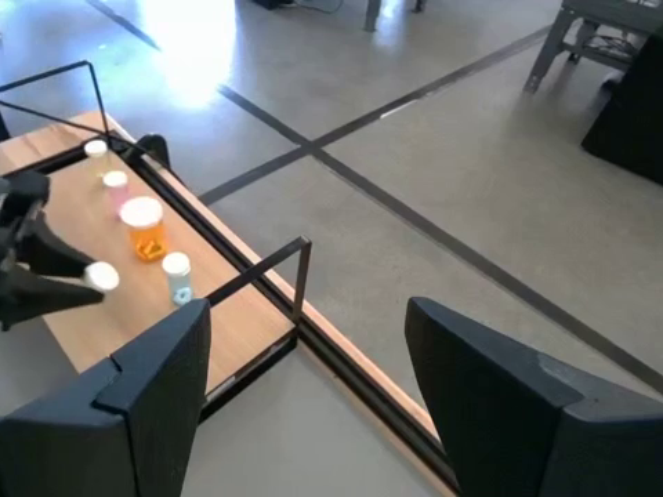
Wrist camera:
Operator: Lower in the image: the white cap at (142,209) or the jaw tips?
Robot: the jaw tips
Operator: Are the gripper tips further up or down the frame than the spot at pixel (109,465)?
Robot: up
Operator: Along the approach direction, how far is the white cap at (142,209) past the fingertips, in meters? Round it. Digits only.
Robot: 0.39
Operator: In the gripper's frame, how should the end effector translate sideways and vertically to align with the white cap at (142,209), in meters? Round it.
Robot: 0.16 left; 0.08 down
